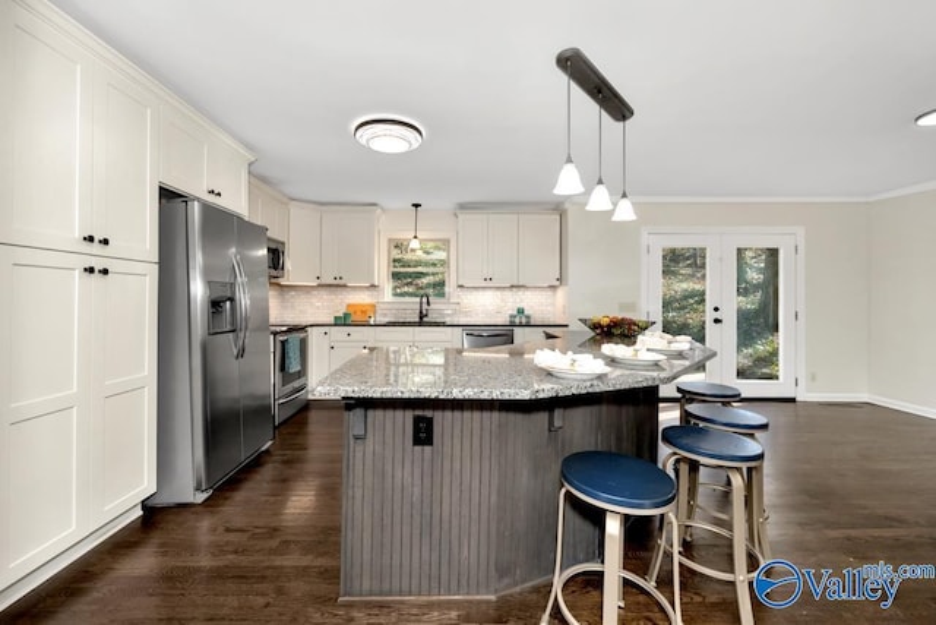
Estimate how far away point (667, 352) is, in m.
2.16
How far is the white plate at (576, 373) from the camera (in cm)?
148.4
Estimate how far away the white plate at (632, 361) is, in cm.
180.2
